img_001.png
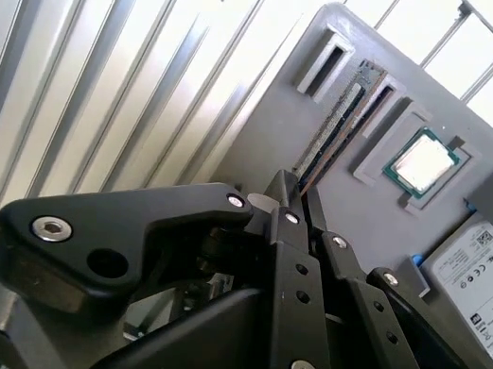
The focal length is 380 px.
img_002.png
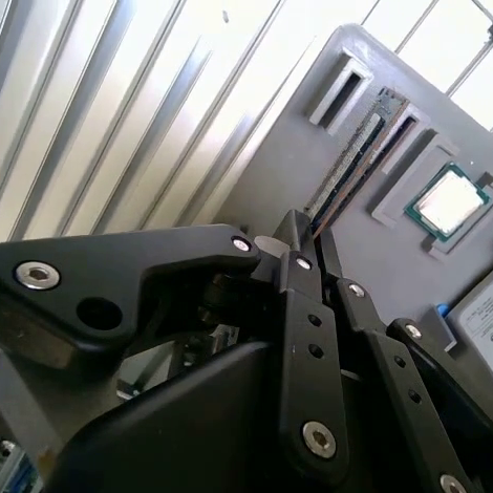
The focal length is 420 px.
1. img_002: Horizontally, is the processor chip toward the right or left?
right
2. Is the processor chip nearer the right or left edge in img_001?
right
